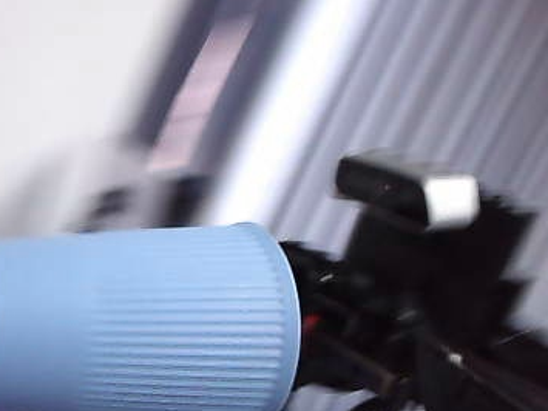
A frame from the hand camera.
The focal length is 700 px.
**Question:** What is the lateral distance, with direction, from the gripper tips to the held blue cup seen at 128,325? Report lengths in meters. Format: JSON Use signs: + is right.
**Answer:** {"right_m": -0.021}

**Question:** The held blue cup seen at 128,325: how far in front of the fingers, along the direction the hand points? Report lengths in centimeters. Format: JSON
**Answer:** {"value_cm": 9.7}

